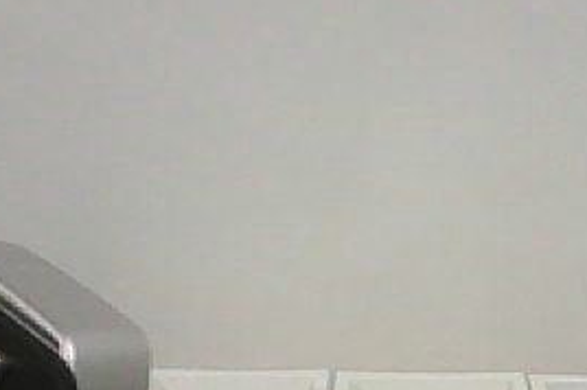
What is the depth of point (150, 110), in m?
0.850
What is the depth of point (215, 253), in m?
0.900
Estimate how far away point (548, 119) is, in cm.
85.2
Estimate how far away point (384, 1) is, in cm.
81.5
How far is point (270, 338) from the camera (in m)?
0.934
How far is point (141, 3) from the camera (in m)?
0.815
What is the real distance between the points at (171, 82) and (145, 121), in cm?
4.0
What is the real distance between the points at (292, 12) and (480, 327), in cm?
30.3
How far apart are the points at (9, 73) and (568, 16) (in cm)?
43.6
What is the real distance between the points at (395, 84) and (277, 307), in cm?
21.6
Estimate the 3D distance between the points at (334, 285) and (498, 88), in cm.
21.3
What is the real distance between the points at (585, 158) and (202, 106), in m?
0.307
